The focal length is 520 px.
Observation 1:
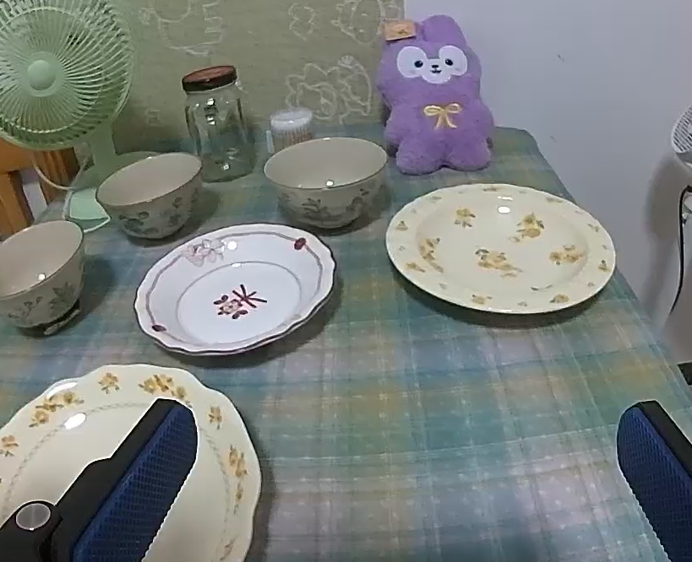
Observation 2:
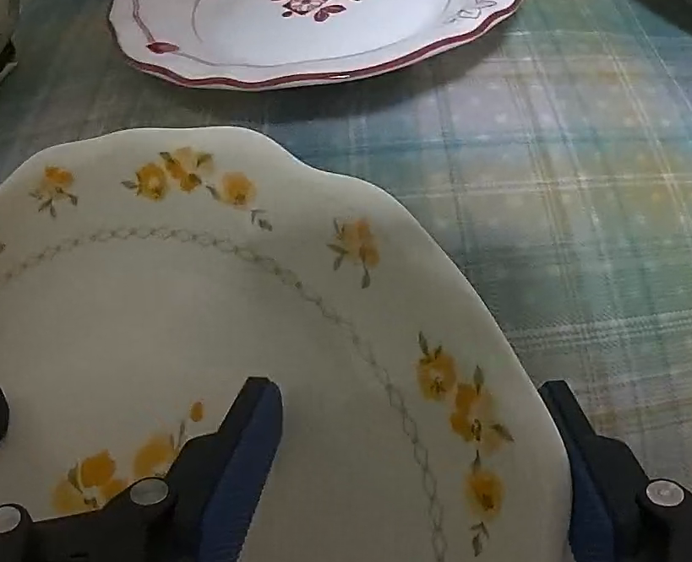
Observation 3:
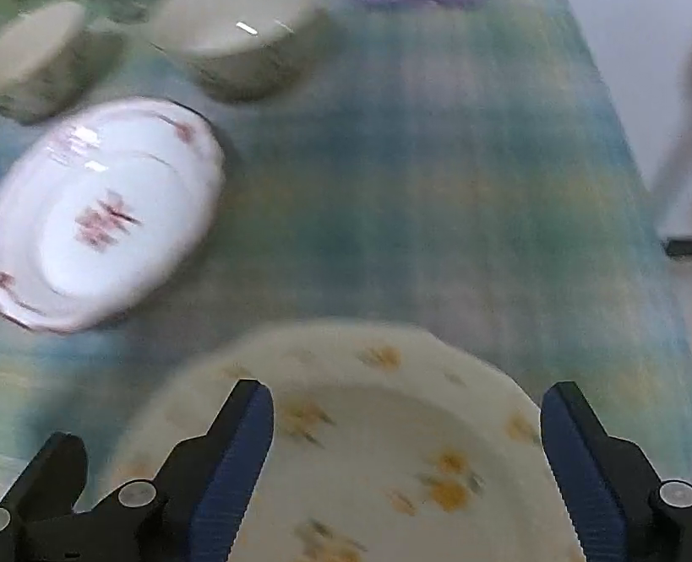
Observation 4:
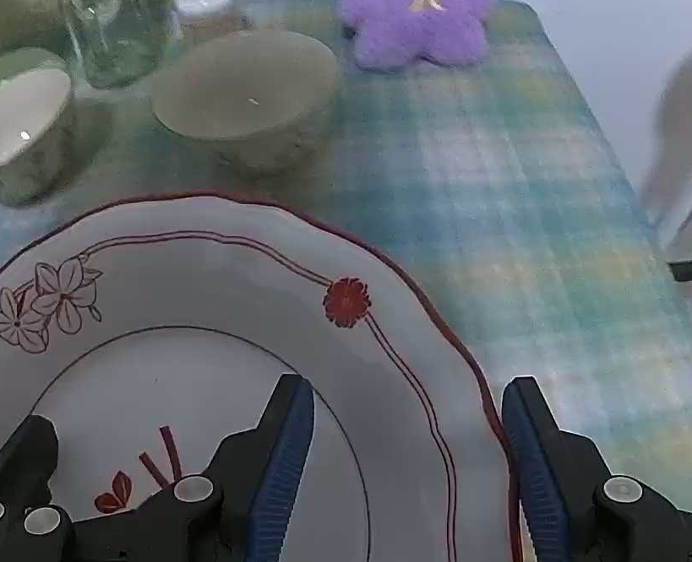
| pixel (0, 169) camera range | 30.1 centimetres |
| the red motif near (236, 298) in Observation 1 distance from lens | 46.8 centimetres |
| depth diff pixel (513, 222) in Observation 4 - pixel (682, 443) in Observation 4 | 9.4 centimetres |
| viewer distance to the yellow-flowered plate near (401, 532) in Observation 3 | 19.9 centimetres |
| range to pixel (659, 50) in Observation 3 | 58.1 centimetres |
